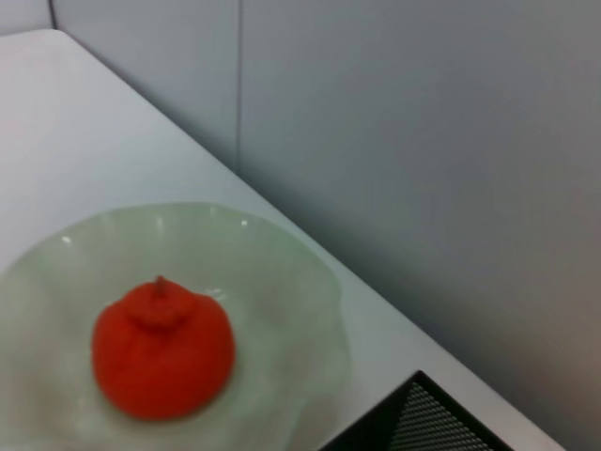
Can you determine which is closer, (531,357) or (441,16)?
(441,16)

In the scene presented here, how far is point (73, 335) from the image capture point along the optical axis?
0.375 meters

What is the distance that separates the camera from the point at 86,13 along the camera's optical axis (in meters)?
0.677

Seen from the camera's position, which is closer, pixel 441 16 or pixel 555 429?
pixel 441 16

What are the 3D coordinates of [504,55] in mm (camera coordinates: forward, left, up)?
(305, -105, 91)

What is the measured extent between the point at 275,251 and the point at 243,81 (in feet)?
0.578

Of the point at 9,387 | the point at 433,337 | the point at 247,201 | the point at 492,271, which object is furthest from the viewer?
the point at 247,201

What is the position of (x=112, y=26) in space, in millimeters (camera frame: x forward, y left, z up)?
(642, 217, 224)

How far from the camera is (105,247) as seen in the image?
1.296 feet

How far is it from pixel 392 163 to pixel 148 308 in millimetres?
190

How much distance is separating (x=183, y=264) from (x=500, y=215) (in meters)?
0.220

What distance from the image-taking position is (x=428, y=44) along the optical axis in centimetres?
33.7

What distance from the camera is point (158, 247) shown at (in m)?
0.408

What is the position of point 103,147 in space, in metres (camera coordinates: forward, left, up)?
(0.561, 0.199, 0.078)

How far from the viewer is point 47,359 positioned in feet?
1.170

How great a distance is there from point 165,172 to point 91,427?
0.266 meters

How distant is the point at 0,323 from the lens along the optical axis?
0.338 metres

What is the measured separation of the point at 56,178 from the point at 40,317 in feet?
0.628

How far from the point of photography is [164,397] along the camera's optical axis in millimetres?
323

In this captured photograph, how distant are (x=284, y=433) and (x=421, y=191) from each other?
0.597 feet

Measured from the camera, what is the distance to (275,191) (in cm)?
52.3

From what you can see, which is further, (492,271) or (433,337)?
(433,337)

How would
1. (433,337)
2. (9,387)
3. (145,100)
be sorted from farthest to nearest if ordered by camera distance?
(145,100), (433,337), (9,387)
